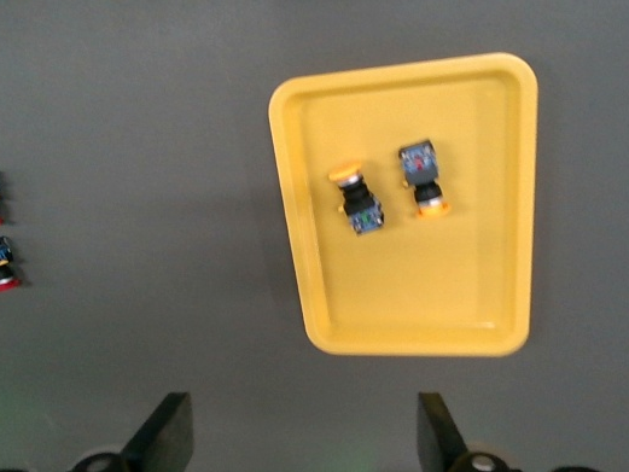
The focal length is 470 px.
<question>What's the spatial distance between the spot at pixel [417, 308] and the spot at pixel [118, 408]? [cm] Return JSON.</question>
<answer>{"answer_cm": 52.7}</answer>
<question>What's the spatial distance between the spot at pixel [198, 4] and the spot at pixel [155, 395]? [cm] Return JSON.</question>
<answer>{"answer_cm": 56.5}</answer>
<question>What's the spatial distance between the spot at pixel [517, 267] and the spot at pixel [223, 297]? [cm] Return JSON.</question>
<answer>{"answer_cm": 37.3}</answer>
